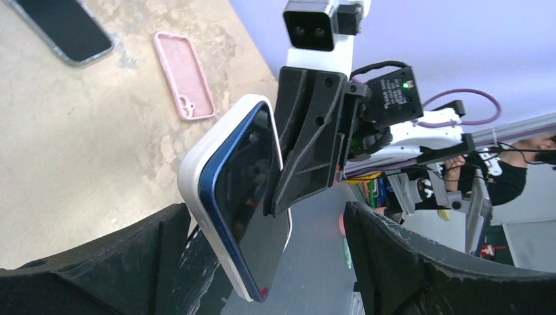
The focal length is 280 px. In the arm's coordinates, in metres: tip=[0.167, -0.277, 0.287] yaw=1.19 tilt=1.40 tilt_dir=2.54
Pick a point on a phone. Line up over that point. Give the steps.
Phone: at (58, 19)
Going straight down, the gripper lands at: (244, 213)
Gap right in the image ≈ -0.096 m
Gap up in the image ≈ 0.260 m
Image right, in the arm's axes = (cos(yaw), sin(yaw)) = (cos(1.19), sin(1.19)) = (0.372, 0.928)
Image up, in the arm's axes = (-sin(yaw), cos(yaw)) = (-0.928, 0.372)
Move = gap right × image right + gap up × image up = -0.096 × (0.372, 0.928) + 0.260 × (-0.928, 0.372) = (-0.277, 0.008) m
New position = tip + move = (0.167, -0.277) + (-0.277, 0.008) = (-0.110, -0.269) m
Length of the move = √((-0.277)² + 0.008²) = 0.277 m
Lined up already (within 0.02 m)? 0.277 ≥ 0.02, so no
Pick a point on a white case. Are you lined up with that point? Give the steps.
White case: at (195, 160)
Going straight down, the gripper lands at: (244, 213)
Gap right in the image ≈ -0.044 m
Gap up in the image ≈ 0.013 m
Image right, in the arm's axes = (cos(yaw), sin(yaw)) = (cos(1.19), sin(1.19)) = (0.372, 0.928)
Image up, in the arm's axes = (-sin(yaw), cos(yaw)) = (-0.928, 0.372)
Move = gap right × image right + gap up × image up = -0.044 × (0.372, 0.928) + 0.013 × (-0.928, 0.372) = (-0.028, -0.036) m
New position = tip + move = (0.167, -0.277) + (-0.028, -0.036) = (0.139, -0.313) m
Length of the move = √((-0.028)² + (-0.036)²) = 0.046 m
Lined up (within 0.02 m)? 0.046 ≥ 0.02, so no
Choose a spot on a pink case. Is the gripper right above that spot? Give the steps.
Pink case: at (180, 62)
Going straight down, the gripper lands at: (244, 213)
Gap right in the image ≈ 0.070 m, after correcting for the viewing angle (in raw pixels, the point is left of the landing spot)
Gap up in the image ≈ 0.328 m
Image right, in the arm's axes = (cos(yaw), sin(yaw)) = (cos(1.19), sin(1.19)) = (0.372, 0.928)
Image up, in the arm's axes = (-sin(yaw), cos(yaw)) = (-0.928, 0.372)
Move = gap right × image right + gap up × image up = 0.070 × (0.372, 0.928) + 0.328 × (-0.928, 0.372) = (-0.278, 0.187) m
New position = tip + move = (0.167, -0.277) + (-0.278, 0.187) = (-0.111, -0.090) m
Length of the move = √((-0.278)² + 0.187²) = 0.335 m
Lined up (within 0.02 m)? 0.335 ≥ 0.02, so no
